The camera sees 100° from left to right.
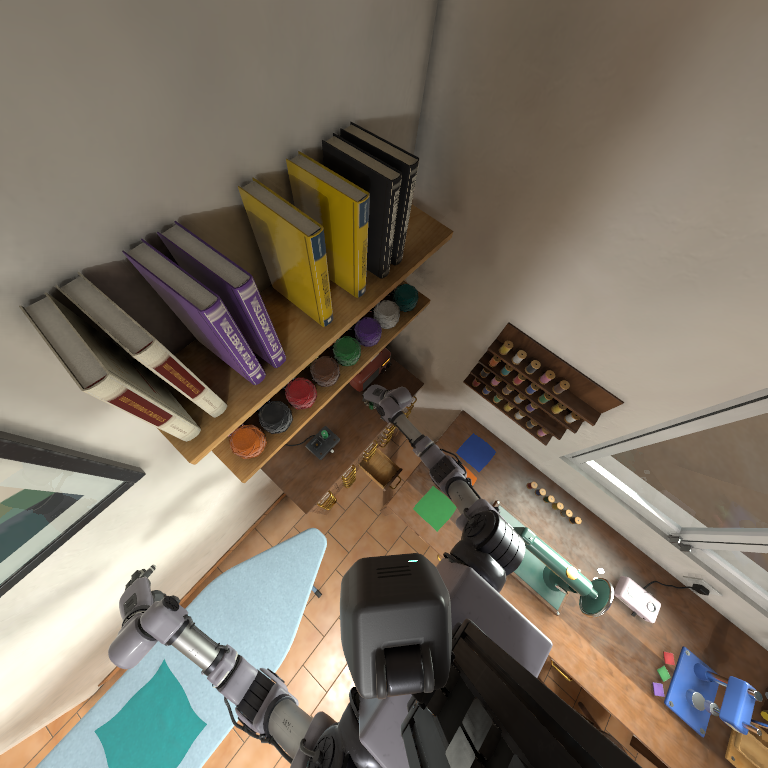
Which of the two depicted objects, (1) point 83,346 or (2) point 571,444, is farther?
(2) point 571,444

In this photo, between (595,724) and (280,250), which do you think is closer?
(280,250)

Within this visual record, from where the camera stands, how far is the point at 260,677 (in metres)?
0.747

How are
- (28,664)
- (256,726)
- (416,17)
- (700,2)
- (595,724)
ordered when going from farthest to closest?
(595,724) → (28,664) → (256,726) → (416,17) → (700,2)

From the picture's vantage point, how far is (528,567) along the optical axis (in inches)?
51.57

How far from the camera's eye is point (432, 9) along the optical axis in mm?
588

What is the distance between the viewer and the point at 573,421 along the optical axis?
1.065 m

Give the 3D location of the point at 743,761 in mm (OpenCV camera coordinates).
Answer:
(1280, 1344, 1136)

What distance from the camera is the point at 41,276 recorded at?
0.394m

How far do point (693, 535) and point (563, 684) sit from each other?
1.378m

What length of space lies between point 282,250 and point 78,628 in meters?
1.437

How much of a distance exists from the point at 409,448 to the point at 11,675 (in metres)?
1.919

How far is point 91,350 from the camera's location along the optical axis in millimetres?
373

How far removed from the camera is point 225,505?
1.397 metres

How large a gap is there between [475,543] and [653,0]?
87.9 centimetres

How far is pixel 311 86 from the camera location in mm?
505

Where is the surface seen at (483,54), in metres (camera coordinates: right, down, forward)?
(0.185, -0.614, 0.595)

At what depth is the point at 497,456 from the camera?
1.524 metres

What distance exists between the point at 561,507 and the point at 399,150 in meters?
1.484

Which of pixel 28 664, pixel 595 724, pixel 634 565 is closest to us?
pixel 28 664

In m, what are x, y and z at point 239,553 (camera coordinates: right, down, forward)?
(-0.891, 1.045, 1.968)

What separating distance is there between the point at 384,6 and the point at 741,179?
0.623 meters

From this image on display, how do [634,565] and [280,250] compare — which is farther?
[634,565]
